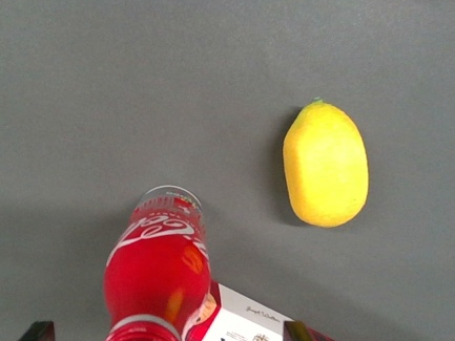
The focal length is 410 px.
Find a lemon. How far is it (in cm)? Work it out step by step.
Location: (324, 148)
Opposite edges: (316, 100), (334, 225)
Size in the image = √((334 - 316)² + (225 - 100)²) = 126 px
Physical size ≈ 8.3 cm
Distance from the camera = focal length · physical size / size in the image = 410 · 8.3 / 126 = 27.0 cm
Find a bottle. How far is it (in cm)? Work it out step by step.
Location: (158, 270)
Opposite edges: (104, 291), (196, 317)
Size in the image = √((196 - 104)² + (317 - 291)²) = 96 px
Physical size ≈ 4.2 cm
Distance from the camera = focal length · physical size / size in the image = 410 · 4.2 / 96 = 17.9 cm
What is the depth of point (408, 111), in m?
0.291
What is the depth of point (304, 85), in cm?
28.6
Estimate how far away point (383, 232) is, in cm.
30.9
